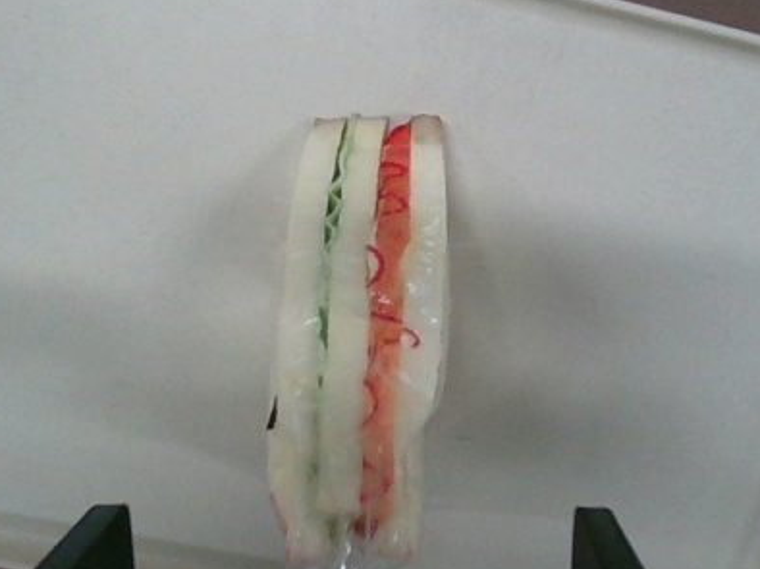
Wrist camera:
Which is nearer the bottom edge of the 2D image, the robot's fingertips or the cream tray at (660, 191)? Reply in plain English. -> The robot's fingertips are nearer the bottom of the 2D image than the cream tray at (660, 191).
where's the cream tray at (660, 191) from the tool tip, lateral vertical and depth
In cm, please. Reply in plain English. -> Looks like 10.3 centimeters to the right, 6.5 centimeters up and 12.2 centimeters forward.
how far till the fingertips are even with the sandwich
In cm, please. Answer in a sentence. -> That'd be 5.6 centimeters.
